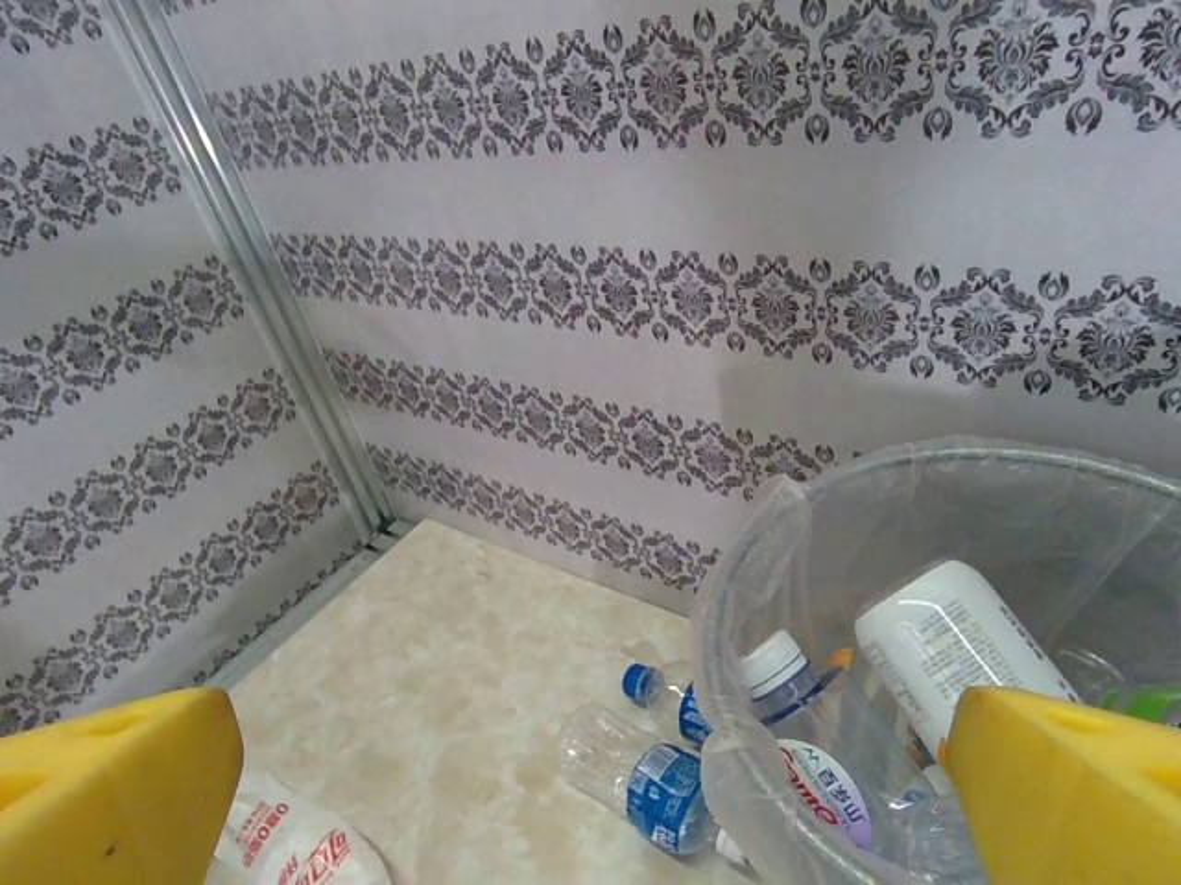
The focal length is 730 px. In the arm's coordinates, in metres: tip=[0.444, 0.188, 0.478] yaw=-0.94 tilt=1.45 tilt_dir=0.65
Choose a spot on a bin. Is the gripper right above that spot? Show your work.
Bin: pixel (1073, 533)
Spot straight below the gripper: below the image
Gap right in the image: about 0.222 m
Gap up in the image: about 0.240 m
Image right, in the arm's axes = (cos(yaw), sin(yaw)) = (cos(-0.94), sin(-0.94)) = (0.590, -0.808)
Image up, in the arm's axes = (-sin(yaw), cos(yaw)) = (0.808, 0.590)
Move = gap right * image right + gap up * image up = 0.222 * (0.590, -0.808) + 0.240 * (0.808, 0.590) = (0.325, -0.038) m
Goal = tip + move = (0.444, 0.188) + (0.325, -0.038) = (0.769, 0.150) m
Length of the move = sqrt(0.325^2 + (-0.038)^2) = 0.327 m
Lined up (within 0.02 m)? 0.327 >= 0.02, so no
